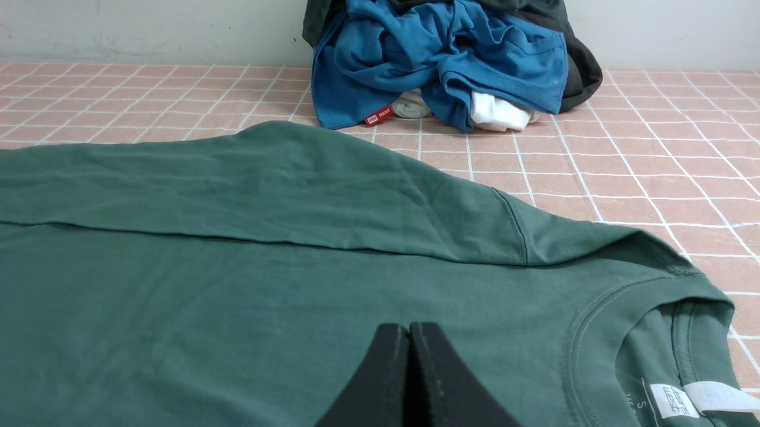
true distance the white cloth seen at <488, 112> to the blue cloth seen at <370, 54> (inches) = 5.2
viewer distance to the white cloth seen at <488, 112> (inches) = 21.4
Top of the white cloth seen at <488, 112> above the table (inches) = 1.5
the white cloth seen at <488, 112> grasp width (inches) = 1.3
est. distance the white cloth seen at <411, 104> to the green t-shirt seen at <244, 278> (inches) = 12.0
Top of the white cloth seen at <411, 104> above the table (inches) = 1.1
